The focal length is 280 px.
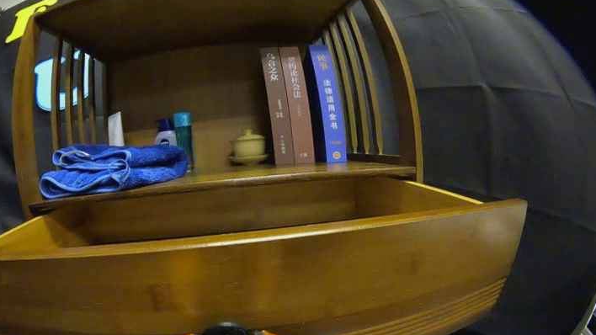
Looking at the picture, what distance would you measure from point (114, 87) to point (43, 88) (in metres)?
0.531

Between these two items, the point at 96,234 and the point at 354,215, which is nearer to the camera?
the point at 96,234

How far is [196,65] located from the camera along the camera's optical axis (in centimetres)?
60.6

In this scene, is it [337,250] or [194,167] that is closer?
[337,250]

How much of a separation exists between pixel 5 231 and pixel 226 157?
107.9cm

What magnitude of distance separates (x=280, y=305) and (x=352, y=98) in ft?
1.610

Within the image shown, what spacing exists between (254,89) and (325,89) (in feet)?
0.709

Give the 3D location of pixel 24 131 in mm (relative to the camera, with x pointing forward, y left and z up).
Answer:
(233, 349, 87)

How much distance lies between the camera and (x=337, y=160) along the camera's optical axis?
1.661 feet

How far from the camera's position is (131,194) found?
0.272m

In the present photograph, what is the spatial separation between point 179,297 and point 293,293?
0.062 m

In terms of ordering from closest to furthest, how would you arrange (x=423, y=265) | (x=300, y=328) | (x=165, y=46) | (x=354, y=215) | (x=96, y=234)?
1. (x=300, y=328)
2. (x=423, y=265)
3. (x=96, y=234)
4. (x=354, y=215)
5. (x=165, y=46)

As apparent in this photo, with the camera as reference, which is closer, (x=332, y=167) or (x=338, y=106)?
(x=332, y=167)

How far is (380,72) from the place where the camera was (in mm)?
913

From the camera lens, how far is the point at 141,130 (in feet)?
1.903

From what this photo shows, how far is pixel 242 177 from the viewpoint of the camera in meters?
0.326

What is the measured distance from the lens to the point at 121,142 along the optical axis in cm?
49.9

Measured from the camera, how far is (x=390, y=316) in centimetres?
15.3

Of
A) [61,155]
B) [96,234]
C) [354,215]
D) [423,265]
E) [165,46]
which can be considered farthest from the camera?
[165,46]

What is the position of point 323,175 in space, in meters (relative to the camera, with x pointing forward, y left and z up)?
(0.325, -0.030, -0.010)

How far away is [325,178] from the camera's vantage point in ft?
1.070

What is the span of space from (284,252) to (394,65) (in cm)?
36.0

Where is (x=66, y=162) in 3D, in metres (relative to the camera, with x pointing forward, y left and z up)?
(0.299, 0.325, 0.029)
